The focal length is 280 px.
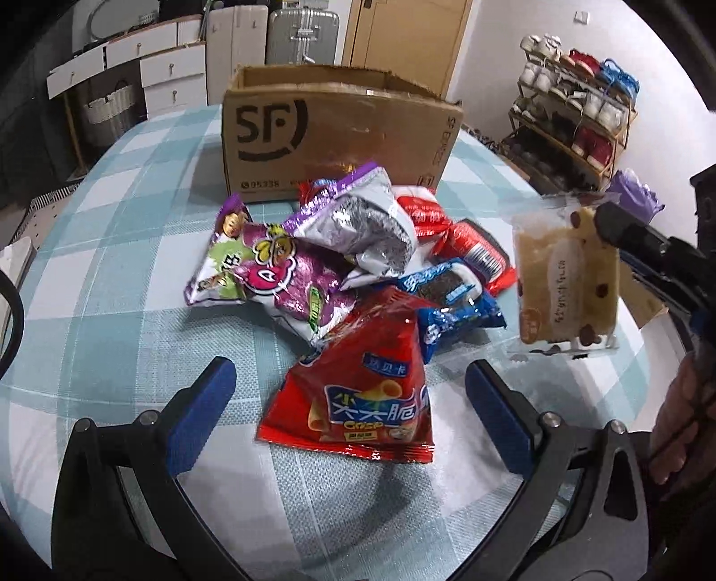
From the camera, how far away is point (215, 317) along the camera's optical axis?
17.7 cm

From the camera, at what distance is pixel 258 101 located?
18.0cm

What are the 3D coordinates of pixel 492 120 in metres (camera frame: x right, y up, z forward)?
(1.341, 1.540, 2.065)

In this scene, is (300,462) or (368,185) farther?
(368,185)

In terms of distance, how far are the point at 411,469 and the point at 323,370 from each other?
8.6 cm

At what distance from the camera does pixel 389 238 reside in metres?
0.175

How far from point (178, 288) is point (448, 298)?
0.662 feet

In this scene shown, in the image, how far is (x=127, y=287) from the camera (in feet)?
0.579

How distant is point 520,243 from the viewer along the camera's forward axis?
0.406ft

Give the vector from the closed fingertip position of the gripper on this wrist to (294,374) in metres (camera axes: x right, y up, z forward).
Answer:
(-0.030, -0.014, 0.005)

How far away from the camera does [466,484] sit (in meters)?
0.127

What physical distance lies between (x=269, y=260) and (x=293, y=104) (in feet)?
0.442

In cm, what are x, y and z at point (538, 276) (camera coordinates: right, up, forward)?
(9.5, 0.2, 11.7)

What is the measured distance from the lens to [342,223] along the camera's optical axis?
0.170 meters

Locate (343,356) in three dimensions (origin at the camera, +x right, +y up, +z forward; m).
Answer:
(-0.004, -0.033, 0.118)

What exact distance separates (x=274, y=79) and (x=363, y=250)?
0.961 feet

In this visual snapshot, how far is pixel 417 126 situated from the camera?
232 millimetres

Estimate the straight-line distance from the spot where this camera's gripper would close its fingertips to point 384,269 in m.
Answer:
0.069

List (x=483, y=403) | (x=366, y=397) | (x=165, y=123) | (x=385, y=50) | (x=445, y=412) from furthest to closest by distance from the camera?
(x=385, y=50)
(x=165, y=123)
(x=445, y=412)
(x=366, y=397)
(x=483, y=403)

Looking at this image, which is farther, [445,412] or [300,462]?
[445,412]

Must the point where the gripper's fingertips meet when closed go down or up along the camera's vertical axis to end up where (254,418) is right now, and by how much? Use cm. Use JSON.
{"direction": "down", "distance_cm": 4.6}

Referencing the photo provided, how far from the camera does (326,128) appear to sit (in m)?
0.216

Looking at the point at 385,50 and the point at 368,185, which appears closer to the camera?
the point at 368,185

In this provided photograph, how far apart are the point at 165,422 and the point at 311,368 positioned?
7.8 cm

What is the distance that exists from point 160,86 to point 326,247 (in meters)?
1.844

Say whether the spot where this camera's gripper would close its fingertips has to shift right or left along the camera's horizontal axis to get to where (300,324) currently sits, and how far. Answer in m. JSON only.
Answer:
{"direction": "left", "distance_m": 0.030}

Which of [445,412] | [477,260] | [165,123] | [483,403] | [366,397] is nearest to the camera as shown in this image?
[483,403]
